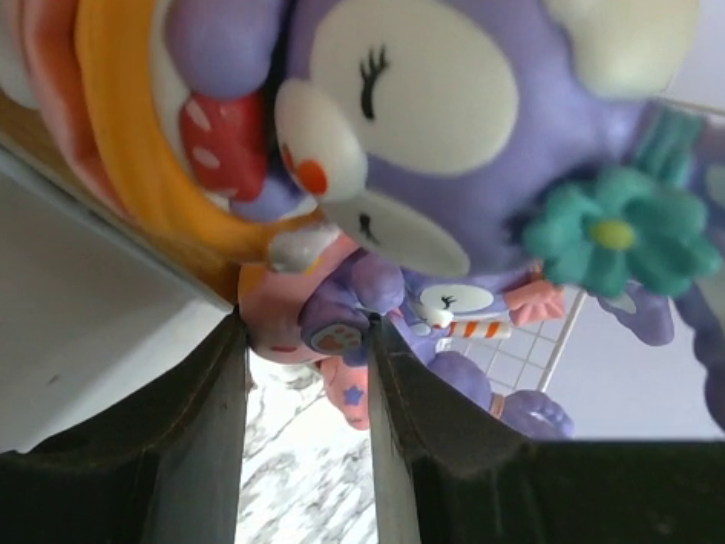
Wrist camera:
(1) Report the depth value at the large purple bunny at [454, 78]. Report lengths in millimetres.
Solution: 48
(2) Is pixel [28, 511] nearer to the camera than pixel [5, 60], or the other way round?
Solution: pixel [28, 511]
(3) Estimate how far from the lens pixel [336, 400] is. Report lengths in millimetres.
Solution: 202
